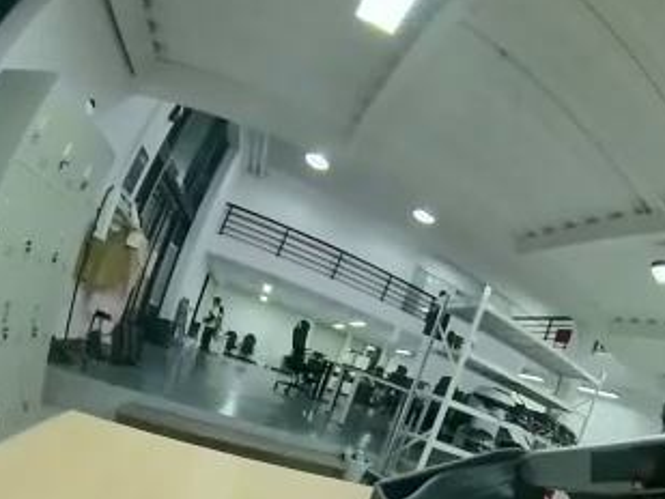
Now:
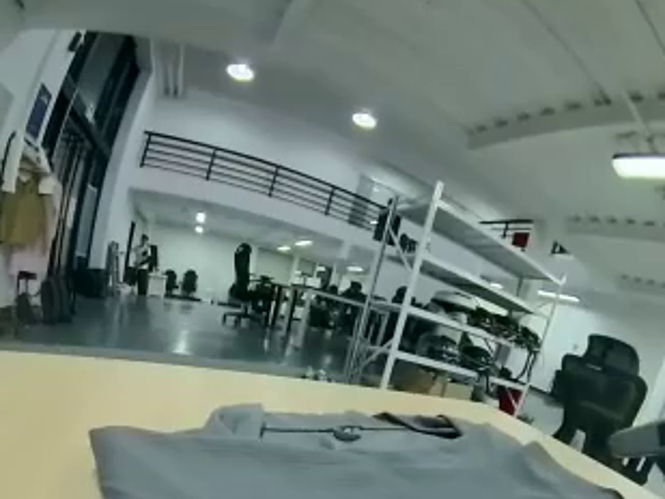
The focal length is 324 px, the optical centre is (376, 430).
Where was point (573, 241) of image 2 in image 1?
[613, 342]
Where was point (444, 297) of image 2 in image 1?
[484, 392]
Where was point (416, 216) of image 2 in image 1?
[464, 315]
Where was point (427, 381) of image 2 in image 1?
hidden
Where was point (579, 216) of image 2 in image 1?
[620, 317]
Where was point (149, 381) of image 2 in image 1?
[221, 471]
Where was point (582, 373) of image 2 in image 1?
hidden
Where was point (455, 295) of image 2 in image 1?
[495, 391]
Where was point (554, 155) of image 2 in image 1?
[596, 261]
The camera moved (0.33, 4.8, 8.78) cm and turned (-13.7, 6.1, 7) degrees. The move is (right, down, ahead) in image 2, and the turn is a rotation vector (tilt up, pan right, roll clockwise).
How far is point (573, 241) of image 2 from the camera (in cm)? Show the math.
Match in image 1: (613, 342)
Lens distortion: too large to triangulate
Depth ~ 365.4 cm
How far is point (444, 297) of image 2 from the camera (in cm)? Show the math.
Match in image 1: (484, 392)
Lens distortion: small
Without the rotation = (484, 392) rotated by (13.7, -6.1, -7) degrees = (442, 300)
Disparity in y = 300 - 297 = 3 px, too small to triangulate
Depth ~ 277.3 cm
